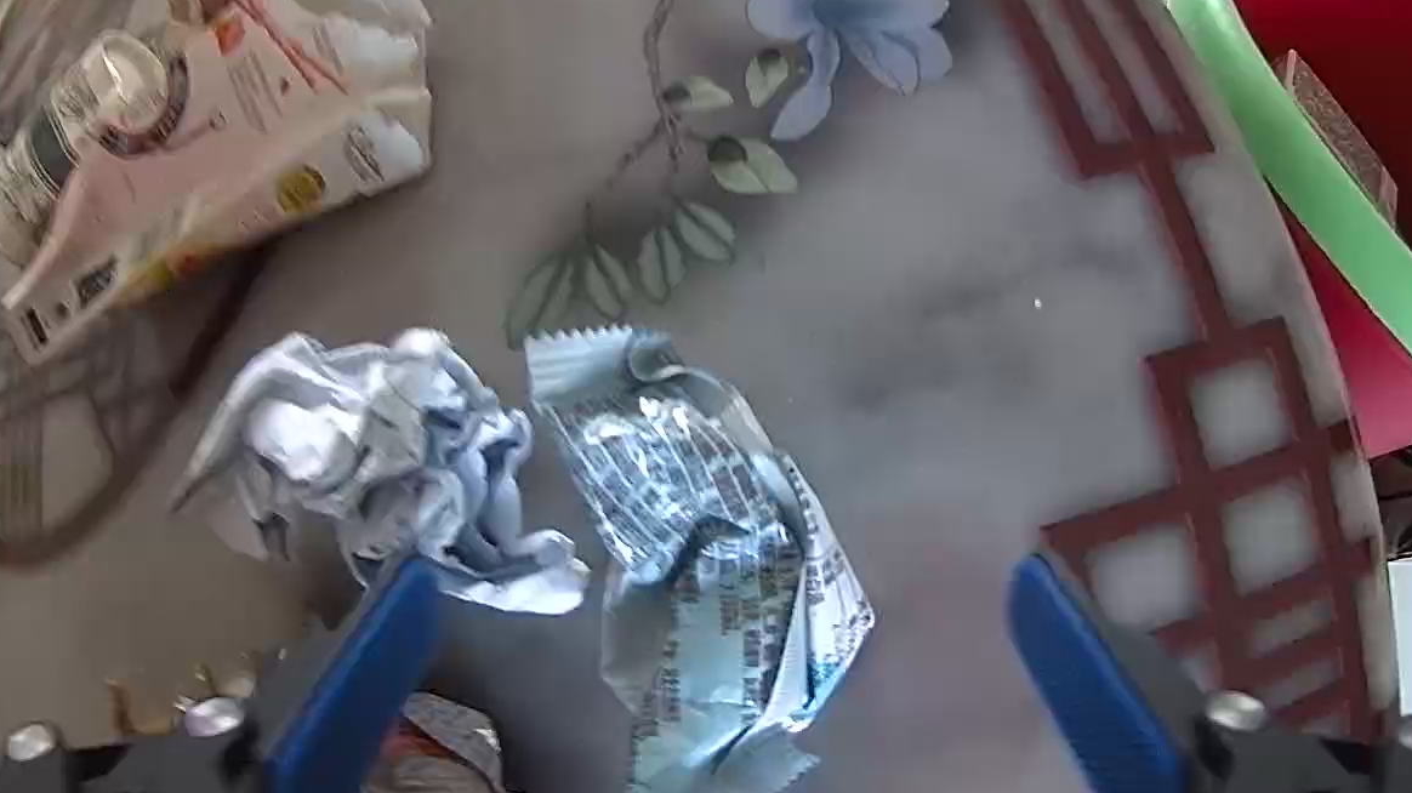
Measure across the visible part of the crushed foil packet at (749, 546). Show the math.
Real size ≈ 3.9 cm
Endpoints: (607, 580), (829, 528)
Size in pixels = √((829 − 607)² + (580 − 528)²) = 228 px
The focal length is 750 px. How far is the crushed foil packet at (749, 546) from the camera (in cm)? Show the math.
Depth = focal length × real size / size in pixels = 750 × 3.9 / 228 = 12.8 cm
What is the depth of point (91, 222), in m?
0.170
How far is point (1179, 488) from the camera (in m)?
0.136
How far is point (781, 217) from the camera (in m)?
0.171
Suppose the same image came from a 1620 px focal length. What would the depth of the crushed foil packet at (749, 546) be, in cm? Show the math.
Depth = focal length × real size / size in pixels = 1620 × 3.9 / 228 = 27.7 cm
